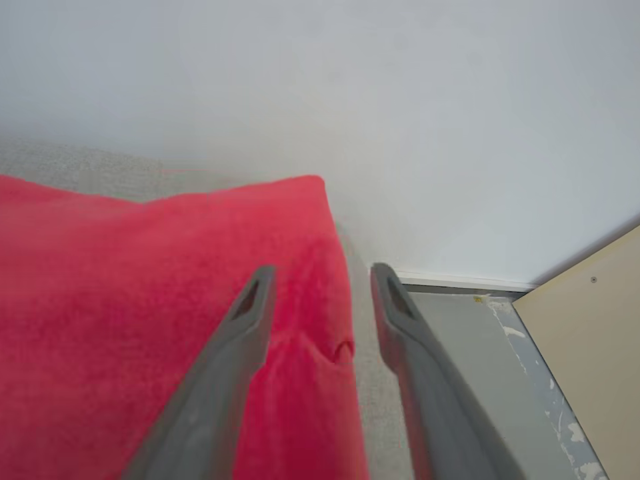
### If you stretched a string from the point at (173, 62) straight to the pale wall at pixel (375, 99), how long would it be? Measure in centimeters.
18.6 cm.

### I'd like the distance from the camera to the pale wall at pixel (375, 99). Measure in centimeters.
33.9 cm.

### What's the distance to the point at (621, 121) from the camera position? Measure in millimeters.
408 mm.

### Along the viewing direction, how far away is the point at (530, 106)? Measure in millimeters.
372 mm.

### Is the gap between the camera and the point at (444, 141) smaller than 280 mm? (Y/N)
N.

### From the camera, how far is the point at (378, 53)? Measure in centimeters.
30.7 cm.

